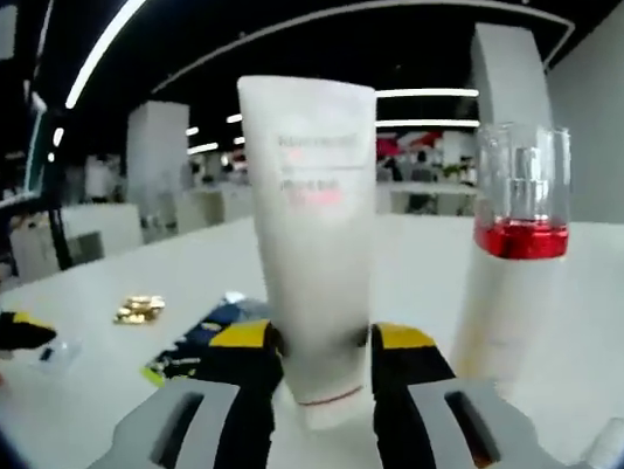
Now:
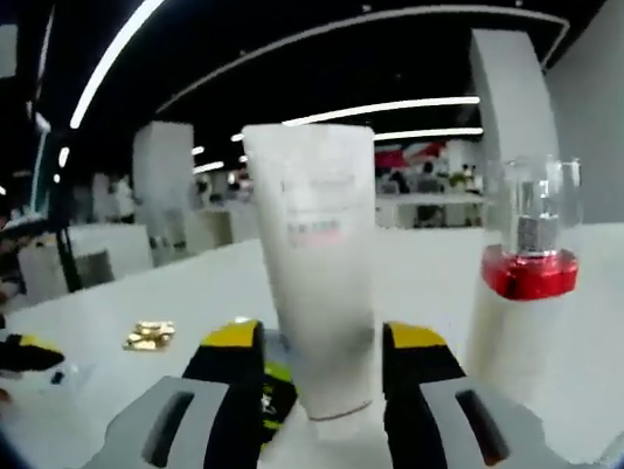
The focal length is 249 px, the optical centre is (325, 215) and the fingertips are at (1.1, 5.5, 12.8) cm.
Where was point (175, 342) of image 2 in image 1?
[164, 315]
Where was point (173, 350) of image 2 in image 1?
[162, 323]
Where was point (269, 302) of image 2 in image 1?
[259, 273]
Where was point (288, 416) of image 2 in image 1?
[275, 397]
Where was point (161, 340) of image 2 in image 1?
[151, 314]
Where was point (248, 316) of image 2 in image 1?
[239, 291]
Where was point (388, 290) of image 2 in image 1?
[381, 272]
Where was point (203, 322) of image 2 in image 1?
[194, 296]
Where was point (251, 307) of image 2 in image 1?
[241, 282]
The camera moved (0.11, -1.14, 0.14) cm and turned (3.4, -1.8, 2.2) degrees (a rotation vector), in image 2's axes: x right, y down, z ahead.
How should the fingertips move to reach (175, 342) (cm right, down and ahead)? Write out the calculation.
In image 1: (164, 315)
Lens distortion: too large to triangulate
Estimated depth: about 23.7 cm
Right of the camera: about -18.5 cm
Down from the camera: about 15.6 cm
From the fingertips = (right, down, depth) - fingertips = (-18.5, 15.6, 23.7) - (1.1, 5.5, 12.8) = (-19.6, 10.1, 10.9) cm
Is that point where the fingertips would close? no
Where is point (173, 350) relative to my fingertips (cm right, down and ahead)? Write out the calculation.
In image 1: (162, 323)
Lens distortion: too large to triangulate
Estimated depth: about 21.9 cm
Right of the camera: about -17.7 cm
Down from the camera: about 15.8 cm
From the fingertips = (right, down, depth) - fingertips = (-17.7, 15.8, 21.9) - (1.1, 5.5, 12.8) = (-18.8, 10.3, 9.1) cm
Is that point where the fingertips would close? no
